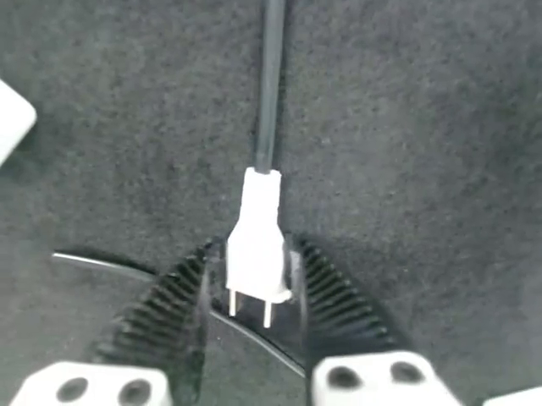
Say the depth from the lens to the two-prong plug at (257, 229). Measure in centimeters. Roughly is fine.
The camera is 12 cm from the two-prong plug at (257, 229).
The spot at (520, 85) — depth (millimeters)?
97 mm, roughly.
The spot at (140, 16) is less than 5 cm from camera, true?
No
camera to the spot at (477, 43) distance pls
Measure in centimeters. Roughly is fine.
Close to 9 cm.
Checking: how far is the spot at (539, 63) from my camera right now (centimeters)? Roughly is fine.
Roughly 9 cm.
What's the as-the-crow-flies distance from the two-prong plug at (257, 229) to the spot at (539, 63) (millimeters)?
It comes to 86 mm.
